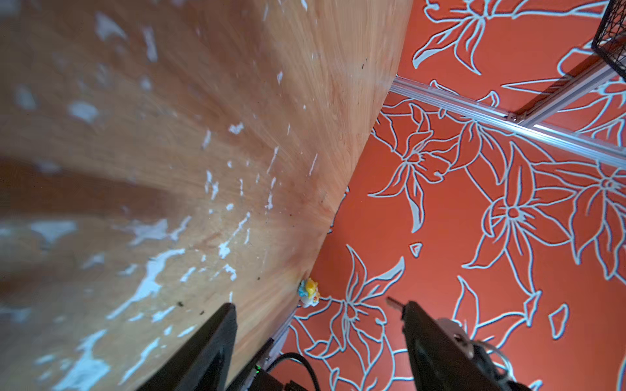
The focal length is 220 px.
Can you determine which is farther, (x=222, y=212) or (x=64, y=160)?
(x=222, y=212)

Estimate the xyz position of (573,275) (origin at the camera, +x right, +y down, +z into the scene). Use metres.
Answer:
(0.661, 0.213, 0.566)

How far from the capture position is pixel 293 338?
67.4 centimetres

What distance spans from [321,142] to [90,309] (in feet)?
0.742

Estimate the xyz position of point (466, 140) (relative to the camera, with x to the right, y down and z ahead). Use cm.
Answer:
(45.6, -13.5, 67.7)

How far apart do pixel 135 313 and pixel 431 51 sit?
73.1cm

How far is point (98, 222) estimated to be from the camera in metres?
0.077

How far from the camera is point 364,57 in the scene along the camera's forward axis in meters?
0.297

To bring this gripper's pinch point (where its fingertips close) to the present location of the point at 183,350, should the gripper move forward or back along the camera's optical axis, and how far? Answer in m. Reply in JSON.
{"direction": "back", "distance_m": 0.026}

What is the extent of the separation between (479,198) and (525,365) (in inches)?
15.90

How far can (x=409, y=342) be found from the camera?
0.264ft

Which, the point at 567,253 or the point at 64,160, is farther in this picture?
the point at 567,253

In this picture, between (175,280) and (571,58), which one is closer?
(175,280)

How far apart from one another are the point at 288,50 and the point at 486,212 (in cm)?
72.0

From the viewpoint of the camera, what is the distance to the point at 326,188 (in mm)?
392

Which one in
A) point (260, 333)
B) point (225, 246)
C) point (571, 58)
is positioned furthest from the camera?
point (571, 58)

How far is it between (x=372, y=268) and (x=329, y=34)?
61.6 cm

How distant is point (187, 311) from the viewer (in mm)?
146

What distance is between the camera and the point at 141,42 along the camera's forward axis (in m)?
0.069

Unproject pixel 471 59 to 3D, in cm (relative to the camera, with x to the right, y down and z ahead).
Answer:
(38.7, -30.2, 55.2)

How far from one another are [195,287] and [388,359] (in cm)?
67.1

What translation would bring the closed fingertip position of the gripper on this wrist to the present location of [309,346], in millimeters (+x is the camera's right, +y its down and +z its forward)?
(-26, 398, 567)

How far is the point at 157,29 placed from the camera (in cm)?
7.1

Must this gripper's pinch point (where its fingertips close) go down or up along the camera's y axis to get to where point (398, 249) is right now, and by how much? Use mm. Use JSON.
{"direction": "down", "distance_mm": 121}

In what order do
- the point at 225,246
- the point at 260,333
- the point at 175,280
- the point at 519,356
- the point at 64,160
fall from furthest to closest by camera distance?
the point at 519,356 > the point at 260,333 > the point at 225,246 > the point at 175,280 > the point at 64,160

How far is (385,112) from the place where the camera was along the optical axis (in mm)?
743

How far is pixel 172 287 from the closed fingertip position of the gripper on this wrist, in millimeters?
87
